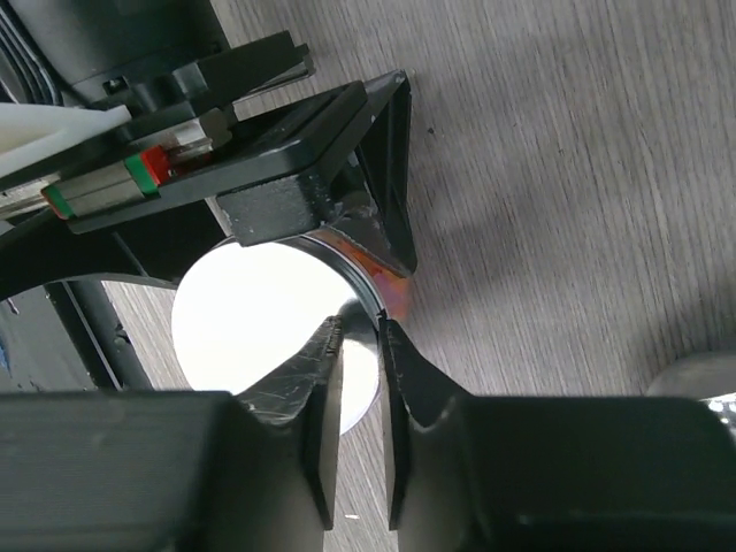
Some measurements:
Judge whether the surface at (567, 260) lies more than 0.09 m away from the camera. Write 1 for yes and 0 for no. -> 1
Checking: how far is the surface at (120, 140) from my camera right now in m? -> I'd estimate 0.088 m.
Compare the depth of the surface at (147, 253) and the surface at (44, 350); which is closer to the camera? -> Pretty sure it's the surface at (147, 253).
